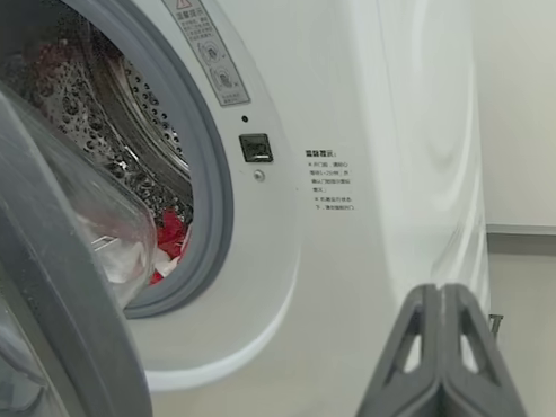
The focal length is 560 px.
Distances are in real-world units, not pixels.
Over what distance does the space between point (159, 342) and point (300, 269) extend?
0.646 ft

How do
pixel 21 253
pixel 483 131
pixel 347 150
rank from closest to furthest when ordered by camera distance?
pixel 21 253, pixel 347 150, pixel 483 131

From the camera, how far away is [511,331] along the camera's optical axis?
863 mm

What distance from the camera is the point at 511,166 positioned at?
94.2 cm

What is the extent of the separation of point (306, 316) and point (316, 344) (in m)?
0.030

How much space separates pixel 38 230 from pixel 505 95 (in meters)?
0.813

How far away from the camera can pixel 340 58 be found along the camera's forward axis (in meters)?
0.354

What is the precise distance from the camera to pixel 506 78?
88.3cm

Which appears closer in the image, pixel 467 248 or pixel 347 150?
pixel 347 150

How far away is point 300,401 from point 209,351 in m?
0.098

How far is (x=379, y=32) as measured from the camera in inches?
14.24

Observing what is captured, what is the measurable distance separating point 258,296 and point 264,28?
21.8 centimetres

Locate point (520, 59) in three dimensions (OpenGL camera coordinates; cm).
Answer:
(37.9, 24.1, -86.2)

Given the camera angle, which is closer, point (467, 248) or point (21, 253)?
point (21, 253)

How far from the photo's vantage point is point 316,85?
14.44 inches

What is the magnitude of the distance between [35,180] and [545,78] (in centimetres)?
81.4

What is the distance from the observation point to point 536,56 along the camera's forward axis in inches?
33.48

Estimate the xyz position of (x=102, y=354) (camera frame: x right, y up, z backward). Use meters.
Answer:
(-0.080, -0.068, -0.278)

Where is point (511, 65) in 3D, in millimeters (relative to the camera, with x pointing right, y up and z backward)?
(368, 232, -873)

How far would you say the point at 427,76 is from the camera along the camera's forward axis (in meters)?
0.471

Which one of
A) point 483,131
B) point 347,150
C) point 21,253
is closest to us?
point 21,253

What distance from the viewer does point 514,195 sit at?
3.164 feet
